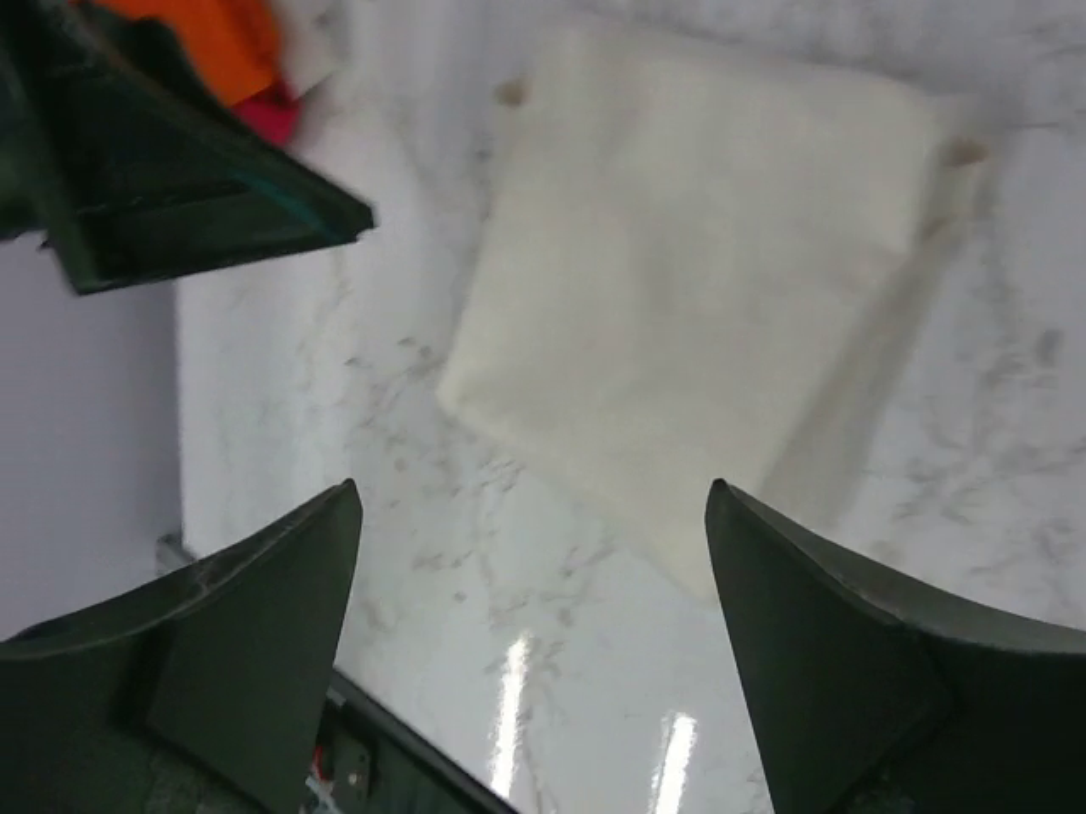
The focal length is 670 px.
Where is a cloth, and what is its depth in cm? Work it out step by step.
Pixel: (722, 224)
Edge pixels: (610, 516), (777, 60)
Apparent size = sqrt((777 - 610)**2 + (516 - 60)**2) = 486 px
Real size ~ 23.0 cm
Distance = focal length * real size / apparent size = 670 * 23.0 / 486 = 31.7 cm
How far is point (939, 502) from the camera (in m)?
0.278
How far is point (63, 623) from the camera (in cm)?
7.5
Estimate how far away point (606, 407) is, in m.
0.349
